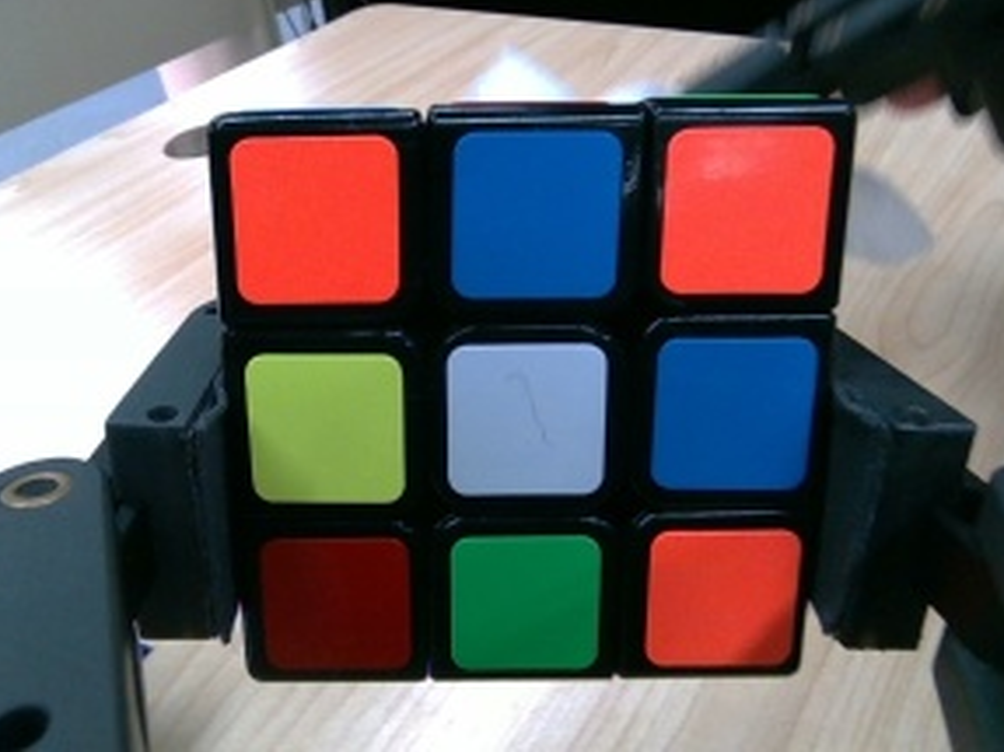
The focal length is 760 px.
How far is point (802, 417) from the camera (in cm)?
7.6
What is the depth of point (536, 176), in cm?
7.2
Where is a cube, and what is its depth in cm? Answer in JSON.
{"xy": [526, 389], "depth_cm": 7.6}
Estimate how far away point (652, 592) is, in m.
0.079
